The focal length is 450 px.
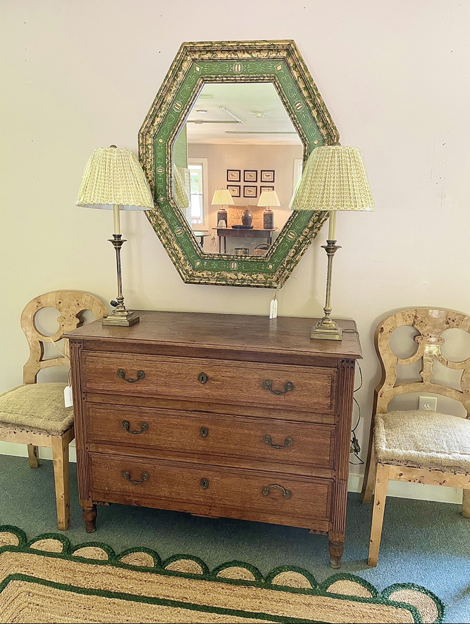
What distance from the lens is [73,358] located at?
181 centimetres

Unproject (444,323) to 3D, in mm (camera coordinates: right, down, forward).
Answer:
(918, 52, 1975)

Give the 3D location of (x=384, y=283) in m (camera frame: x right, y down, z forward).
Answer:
(0.68, -0.13, 2.05)

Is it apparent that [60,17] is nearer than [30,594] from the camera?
No

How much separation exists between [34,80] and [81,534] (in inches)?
82.5

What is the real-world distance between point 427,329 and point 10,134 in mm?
2194

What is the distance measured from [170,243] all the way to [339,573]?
154 cm

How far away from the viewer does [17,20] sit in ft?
6.98

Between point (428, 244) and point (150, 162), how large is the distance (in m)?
1.30

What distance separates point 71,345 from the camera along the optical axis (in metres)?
1.80

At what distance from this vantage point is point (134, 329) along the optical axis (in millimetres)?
1879

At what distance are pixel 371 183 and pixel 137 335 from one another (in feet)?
3.90

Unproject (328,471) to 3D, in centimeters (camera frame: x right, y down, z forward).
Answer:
(35, 60, 169)

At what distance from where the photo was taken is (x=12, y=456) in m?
2.55

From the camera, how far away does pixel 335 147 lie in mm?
1668

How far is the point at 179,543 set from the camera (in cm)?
185

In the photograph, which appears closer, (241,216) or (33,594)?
(33,594)

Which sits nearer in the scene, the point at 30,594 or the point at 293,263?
the point at 30,594

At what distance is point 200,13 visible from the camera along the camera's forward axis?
1955mm

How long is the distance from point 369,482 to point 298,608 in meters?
0.72

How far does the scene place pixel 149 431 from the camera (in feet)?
5.93
